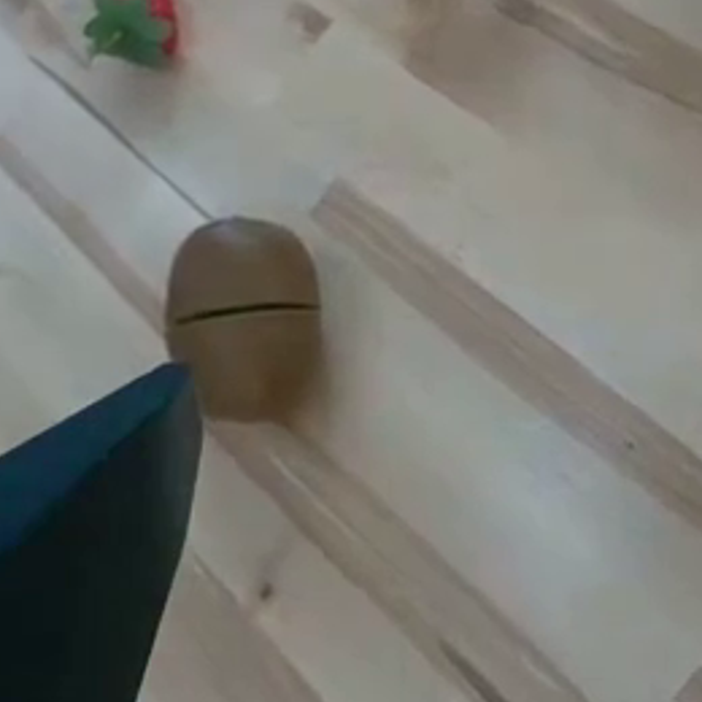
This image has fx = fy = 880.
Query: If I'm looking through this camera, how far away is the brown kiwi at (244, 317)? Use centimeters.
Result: 26.4 centimeters, roughly.
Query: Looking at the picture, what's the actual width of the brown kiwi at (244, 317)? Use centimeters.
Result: About 4.7 centimeters, judging by the image.
